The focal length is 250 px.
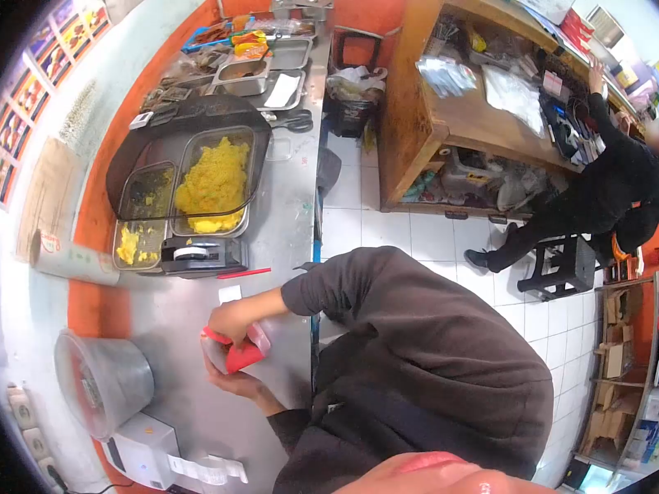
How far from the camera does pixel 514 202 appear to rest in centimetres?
128.7

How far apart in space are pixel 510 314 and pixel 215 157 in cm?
188.8

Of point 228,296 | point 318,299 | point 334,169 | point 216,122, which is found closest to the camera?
point 318,299

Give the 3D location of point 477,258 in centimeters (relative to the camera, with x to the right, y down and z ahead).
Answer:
(91.0, 7.0, 136.2)

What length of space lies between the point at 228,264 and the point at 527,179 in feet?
5.153

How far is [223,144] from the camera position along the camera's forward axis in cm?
57.5

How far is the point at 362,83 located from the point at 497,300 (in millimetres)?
1624

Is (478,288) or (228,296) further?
(478,288)

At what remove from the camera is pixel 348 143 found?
60.75 inches

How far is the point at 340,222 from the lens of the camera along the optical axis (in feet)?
4.883

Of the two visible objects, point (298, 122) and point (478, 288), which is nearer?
point (298, 122)

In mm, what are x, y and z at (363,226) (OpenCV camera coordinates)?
(202, -119, 1478)

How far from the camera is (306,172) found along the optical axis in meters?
0.614

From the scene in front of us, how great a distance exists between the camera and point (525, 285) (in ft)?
4.457

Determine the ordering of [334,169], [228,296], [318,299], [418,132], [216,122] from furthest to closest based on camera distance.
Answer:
[334,169]
[418,132]
[216,122]
[228,296]
[318,299]

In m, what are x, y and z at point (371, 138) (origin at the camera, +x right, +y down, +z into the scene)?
(0.258, -0.703, 1.516)

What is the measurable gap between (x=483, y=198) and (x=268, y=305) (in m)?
1.458

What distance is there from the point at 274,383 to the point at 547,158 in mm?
1329

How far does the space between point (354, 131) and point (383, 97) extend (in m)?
0.292

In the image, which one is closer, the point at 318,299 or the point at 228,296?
the point at 318,299

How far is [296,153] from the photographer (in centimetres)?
62.9

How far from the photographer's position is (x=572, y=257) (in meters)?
1.293

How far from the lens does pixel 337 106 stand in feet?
4.322
